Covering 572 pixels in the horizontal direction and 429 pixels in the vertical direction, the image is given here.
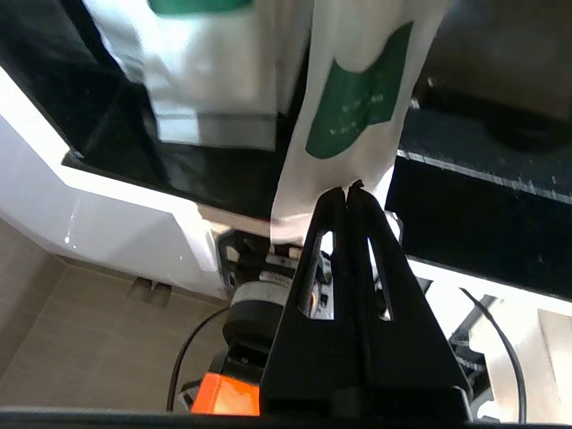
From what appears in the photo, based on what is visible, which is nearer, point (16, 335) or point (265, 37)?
point (265, 37)

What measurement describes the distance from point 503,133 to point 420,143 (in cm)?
2.9

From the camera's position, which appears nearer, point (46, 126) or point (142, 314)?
point (46, 126)

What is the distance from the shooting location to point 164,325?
5.388 ft

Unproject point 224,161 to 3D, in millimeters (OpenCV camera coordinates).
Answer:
(-23, -20, 148)

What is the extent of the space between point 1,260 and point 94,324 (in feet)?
1.392

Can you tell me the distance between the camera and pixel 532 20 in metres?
0.098

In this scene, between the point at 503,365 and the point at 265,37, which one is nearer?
the point at 265,37

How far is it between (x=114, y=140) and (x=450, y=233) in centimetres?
13.0

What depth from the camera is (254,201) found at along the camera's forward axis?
143 mm

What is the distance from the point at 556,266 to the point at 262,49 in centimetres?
12.8

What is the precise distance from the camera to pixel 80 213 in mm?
1104

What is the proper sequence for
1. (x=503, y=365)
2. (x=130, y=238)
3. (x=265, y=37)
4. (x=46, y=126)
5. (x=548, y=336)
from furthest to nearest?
(x=130, y=238), (x=503, y=365), (x=548, y=336), (x=46, y=126), (x=265, y=37)

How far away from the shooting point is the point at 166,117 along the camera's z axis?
139mm

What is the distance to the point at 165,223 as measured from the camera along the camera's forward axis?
98.0 centimetres

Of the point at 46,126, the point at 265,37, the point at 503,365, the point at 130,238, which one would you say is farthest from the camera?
the point at 130,238

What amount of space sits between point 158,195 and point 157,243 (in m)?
1.007

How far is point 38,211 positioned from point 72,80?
4.101 feet

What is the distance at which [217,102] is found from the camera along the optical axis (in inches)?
5.15

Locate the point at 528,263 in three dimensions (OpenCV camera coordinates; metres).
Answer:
(0.090, 0.018, 0.136)

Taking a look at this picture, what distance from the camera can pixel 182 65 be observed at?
0.375 feet

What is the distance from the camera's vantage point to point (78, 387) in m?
1.545

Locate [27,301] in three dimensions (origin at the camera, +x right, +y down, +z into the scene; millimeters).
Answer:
(-1005, 339, 1571)
